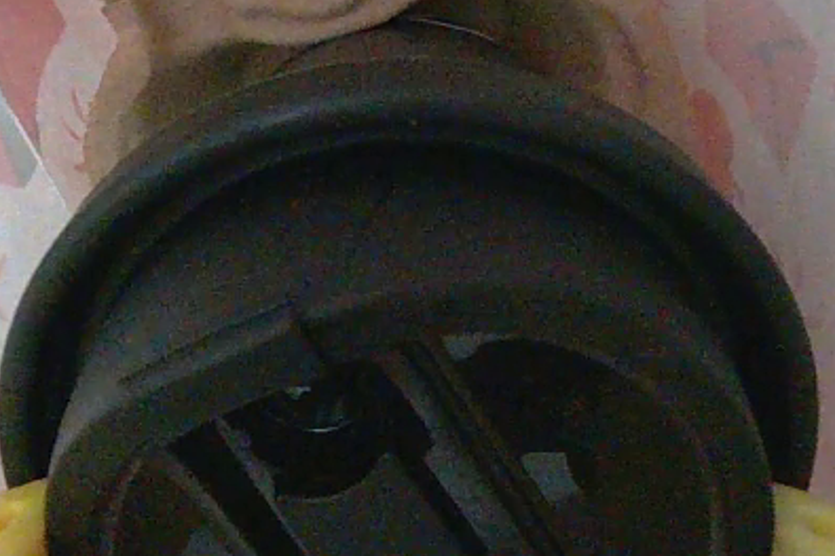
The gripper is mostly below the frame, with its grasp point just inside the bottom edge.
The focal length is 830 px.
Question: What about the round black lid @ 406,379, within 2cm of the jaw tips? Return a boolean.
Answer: False

